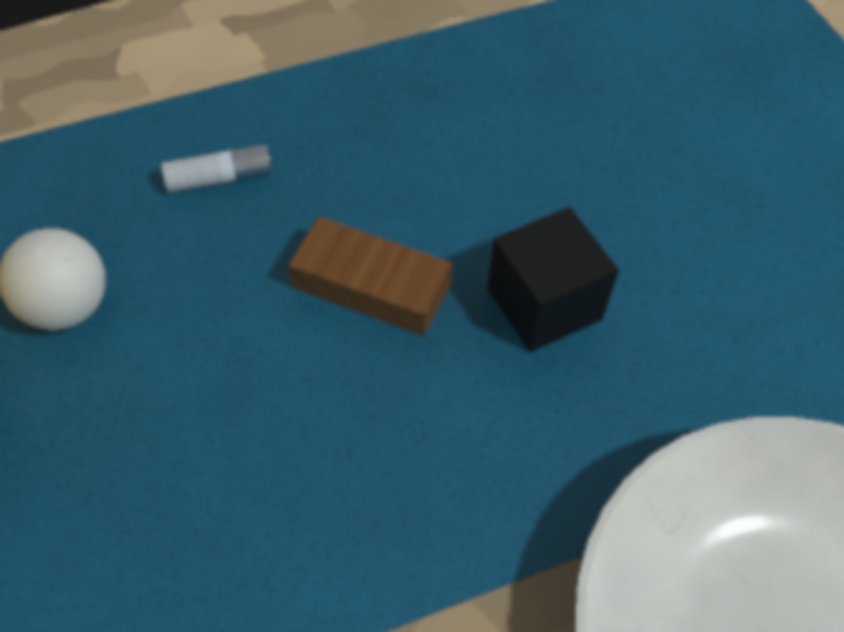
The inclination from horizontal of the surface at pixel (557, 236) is 0°.
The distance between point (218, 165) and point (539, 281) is 16.8 centimetres.
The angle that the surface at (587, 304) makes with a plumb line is 0°.
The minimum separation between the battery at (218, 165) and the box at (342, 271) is 4.5 centimetres.
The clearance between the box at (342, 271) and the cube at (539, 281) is 1.6 centimetres.
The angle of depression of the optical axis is 56°.
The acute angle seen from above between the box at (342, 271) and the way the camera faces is 68°.
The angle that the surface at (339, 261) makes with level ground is 0°.
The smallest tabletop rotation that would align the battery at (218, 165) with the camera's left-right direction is 15°.
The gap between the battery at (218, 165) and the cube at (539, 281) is 12.1 centimetres.
